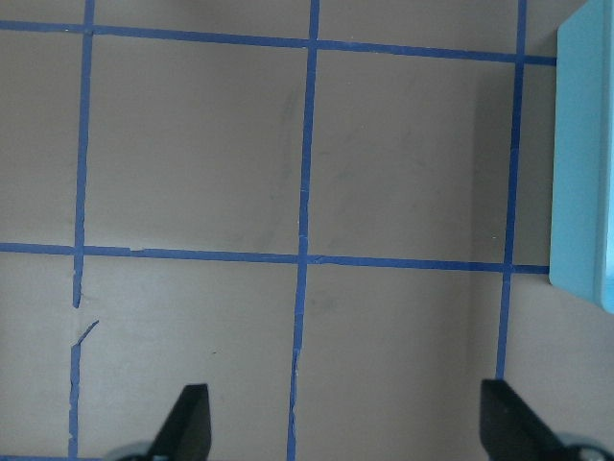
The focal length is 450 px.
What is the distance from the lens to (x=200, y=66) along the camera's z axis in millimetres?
487

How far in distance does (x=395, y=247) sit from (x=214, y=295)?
0.21 m

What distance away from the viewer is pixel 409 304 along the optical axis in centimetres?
51.1

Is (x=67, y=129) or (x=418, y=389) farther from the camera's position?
(x=418, y=389)

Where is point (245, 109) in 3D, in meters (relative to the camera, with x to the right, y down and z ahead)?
(-0.070, -0.134, 0.492)

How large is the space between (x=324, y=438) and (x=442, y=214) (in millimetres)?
290

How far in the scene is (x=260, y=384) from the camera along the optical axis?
0.51 metres

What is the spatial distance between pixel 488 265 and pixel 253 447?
34.0 cm

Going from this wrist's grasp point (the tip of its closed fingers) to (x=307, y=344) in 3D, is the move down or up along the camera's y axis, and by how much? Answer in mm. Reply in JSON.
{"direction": "down", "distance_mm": 71}

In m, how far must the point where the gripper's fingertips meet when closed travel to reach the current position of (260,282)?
0.35

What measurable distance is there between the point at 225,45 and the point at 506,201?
14.14 inches

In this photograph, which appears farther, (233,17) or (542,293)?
(542,293)

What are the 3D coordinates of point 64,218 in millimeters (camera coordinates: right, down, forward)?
(-267, -13, 487)

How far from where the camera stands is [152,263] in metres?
0.49

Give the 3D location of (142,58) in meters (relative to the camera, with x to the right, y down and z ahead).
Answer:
(-0.181, -0.187, 0.484)

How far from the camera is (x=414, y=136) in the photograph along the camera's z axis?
502mm

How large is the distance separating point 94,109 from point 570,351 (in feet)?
1.99

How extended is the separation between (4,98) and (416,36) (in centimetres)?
45.6

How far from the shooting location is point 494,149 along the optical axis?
50.8 centimetres

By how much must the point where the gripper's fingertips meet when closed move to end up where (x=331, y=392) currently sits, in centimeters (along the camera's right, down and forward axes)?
(1.4, 12.7, 35.0)

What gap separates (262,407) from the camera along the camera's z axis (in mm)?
507

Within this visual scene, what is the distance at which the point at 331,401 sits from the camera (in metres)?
0.51

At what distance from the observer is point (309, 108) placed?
0.49 m

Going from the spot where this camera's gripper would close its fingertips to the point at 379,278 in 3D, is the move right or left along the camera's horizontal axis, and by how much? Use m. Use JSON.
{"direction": "right", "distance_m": 0.068}
